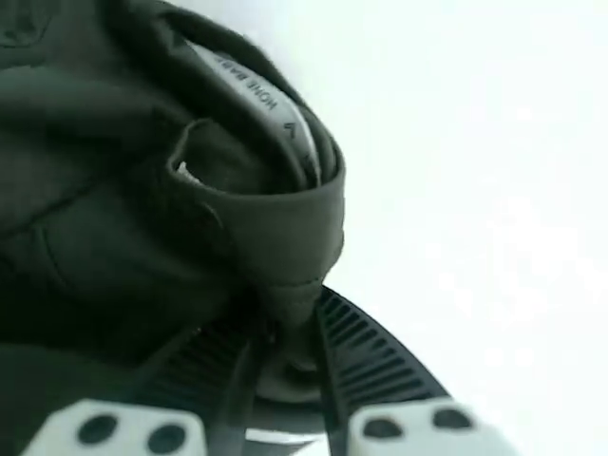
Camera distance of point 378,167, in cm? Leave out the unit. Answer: 16.4
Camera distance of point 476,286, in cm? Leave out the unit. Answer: 16.9
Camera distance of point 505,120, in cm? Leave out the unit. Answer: 16.6
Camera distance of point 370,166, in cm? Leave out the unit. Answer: 16.4
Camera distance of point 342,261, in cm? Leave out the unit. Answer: 16.7
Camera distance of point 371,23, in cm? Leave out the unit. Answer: 16.2
